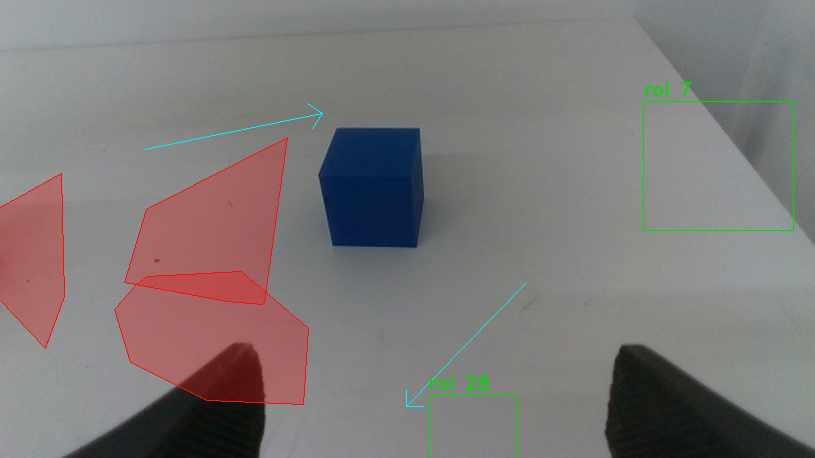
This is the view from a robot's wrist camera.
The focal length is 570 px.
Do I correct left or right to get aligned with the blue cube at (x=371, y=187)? Left.
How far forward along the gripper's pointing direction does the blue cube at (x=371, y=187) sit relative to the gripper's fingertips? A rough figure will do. Approx. 20 cm.
